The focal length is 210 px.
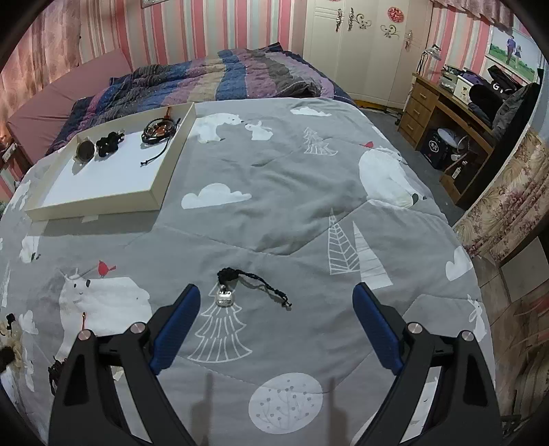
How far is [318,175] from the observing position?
0.26 m

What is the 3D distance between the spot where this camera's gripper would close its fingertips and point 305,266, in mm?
68

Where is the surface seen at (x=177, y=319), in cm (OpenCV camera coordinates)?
(-4.4, 4.2, 8.2)

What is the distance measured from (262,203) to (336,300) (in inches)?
4.95

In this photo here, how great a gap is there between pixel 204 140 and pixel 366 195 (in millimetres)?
249

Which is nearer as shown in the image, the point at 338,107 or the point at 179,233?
the point at 179,233

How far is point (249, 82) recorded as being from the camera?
39.70 inches

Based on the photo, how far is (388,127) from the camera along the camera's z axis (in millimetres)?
1929

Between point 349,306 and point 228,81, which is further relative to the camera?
point 228,81

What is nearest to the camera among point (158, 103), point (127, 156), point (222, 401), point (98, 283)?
point (222, 401)

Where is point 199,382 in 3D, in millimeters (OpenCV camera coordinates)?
(-61, 125, 126)

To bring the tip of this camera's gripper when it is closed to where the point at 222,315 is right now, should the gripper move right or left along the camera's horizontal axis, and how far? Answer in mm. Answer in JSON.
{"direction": "left", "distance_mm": 45}

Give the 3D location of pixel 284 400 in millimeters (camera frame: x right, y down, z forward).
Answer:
(8, 136, 122)

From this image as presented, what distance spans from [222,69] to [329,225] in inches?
64.02

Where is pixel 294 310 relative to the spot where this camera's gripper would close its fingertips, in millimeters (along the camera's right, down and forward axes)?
(15, 35, 38)

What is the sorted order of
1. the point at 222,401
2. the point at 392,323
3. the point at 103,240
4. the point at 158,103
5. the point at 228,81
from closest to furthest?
the point at 392,323 < the point at 222,401 < the point at 103,240 < the point at 158,103 < the point at 228,81

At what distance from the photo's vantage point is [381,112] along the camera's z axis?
7.151ft

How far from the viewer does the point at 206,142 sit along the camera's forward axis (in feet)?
0.96

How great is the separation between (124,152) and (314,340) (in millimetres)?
399

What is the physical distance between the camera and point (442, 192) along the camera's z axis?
138.1 cm

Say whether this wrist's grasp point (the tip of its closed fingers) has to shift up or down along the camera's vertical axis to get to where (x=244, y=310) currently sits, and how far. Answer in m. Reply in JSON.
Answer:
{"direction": "down", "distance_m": 0.034}

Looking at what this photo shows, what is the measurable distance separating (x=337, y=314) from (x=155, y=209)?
22.0 centimetres

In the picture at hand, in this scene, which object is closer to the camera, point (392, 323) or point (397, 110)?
point (392, 323)

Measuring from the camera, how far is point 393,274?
187 mm

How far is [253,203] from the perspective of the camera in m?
0.23

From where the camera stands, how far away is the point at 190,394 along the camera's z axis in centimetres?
11.9

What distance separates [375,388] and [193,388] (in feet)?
0.50
